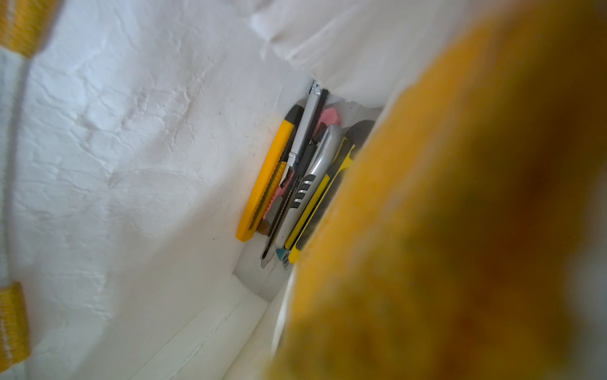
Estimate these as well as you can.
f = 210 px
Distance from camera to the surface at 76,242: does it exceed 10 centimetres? Yes
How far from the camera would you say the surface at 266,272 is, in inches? 10.9 inches
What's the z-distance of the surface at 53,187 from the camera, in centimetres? 11.5 centimetres
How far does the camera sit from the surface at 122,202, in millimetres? 155 millimetres
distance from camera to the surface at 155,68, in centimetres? 11.5 centimetres
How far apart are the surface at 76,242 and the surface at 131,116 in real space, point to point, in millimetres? 90 millimetres
